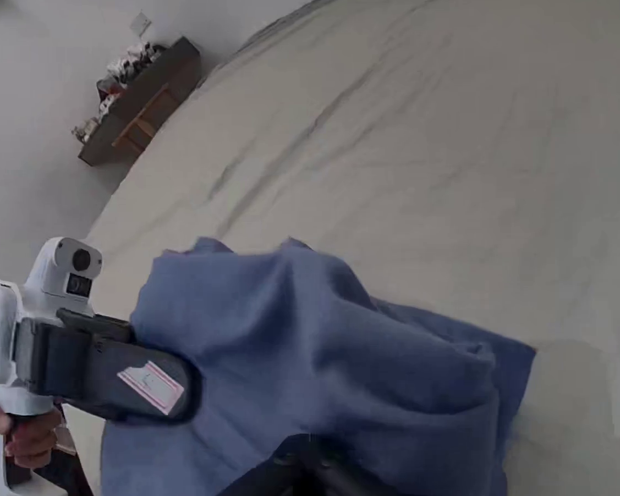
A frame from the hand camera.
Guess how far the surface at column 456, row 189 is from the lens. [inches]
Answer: 6.5
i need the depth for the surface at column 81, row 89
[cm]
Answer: 173.7
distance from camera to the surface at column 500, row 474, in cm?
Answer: 8.0
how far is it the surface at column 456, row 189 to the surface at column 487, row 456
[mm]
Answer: 136
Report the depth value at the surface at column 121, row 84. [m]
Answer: 1.313
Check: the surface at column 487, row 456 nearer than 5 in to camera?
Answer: yep
